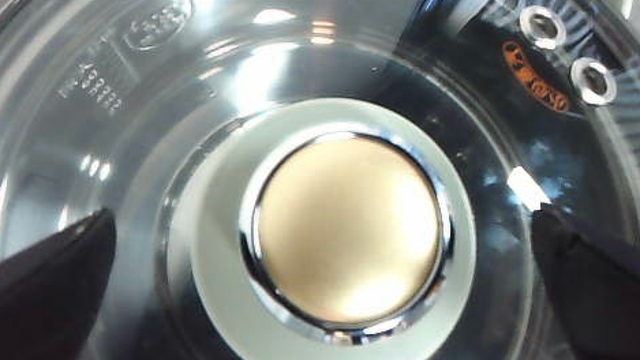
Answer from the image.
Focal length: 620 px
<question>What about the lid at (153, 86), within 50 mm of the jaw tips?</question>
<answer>no</answer>
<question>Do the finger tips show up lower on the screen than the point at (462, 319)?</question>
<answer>no</answer>
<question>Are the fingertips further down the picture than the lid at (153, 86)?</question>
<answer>yes</answer>
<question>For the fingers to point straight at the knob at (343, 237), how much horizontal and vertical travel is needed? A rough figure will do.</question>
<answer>right 4 mm, down 1 mm</answer>
